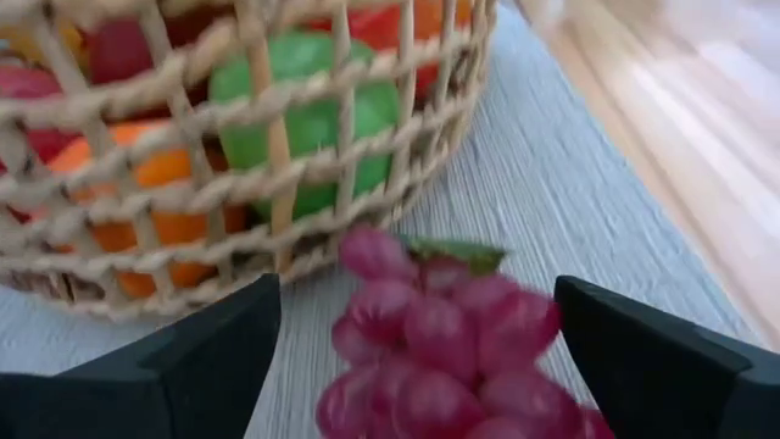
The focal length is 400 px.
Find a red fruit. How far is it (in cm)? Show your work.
Location: (436, 410)
Edge pixels: (395, 404), (479, 404)
Span in pixels = 479 − 395 = 84 px
Actual span ≈ 1.9 cm
Distance from the camera = focal length × actual span ÷ span in pixels = 400 × 1.9 ÷ 84 = 9.0 cm
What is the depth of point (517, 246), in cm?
16.8
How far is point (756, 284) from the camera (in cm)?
14.1
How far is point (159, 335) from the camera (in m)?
0.069
